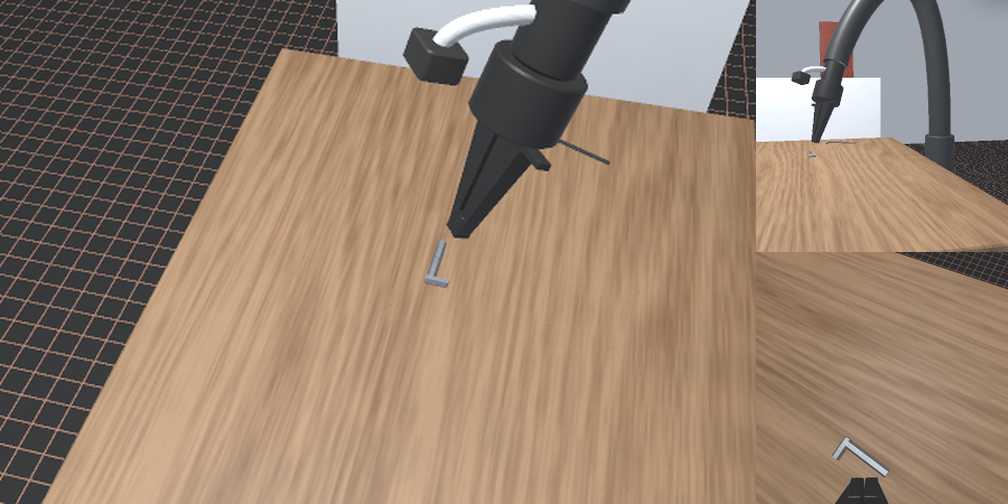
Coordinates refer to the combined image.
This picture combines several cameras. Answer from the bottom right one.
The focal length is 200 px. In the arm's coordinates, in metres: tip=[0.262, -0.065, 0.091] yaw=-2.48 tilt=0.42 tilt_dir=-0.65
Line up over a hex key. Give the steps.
Hex key: at (861, 455)
Spot straight below the gripper: (871, 481)
Offset right in the picture ≈ -0.007 m
Offset up in the picture ≈ 0.020 m
Picture right, in the arm's axes = (cos(yaw), sin(yaw)) = (cos(-2.48), sin(-2.48)) = (-0.789, -0.614)
Picture up, in the arm's axes = (-sin(yaw), cos(yaw)) = (0.614, -0.789)
Move = offset right × picture right + offset up × picture up = -0.007 × (-0.789, -0.614) + 0.020 × (0.614, -0.789) = (0.018, -0.011) m
Target = tip + move = (0.262, -0.065) + (0.018, -0.011) = (0.280, -0.076) m
Length of the move = √(0.018² + (-0.011)²) = 0.021 m
Already lined up (within 0.02 m)? 0.021 ≥ 0.02, so no
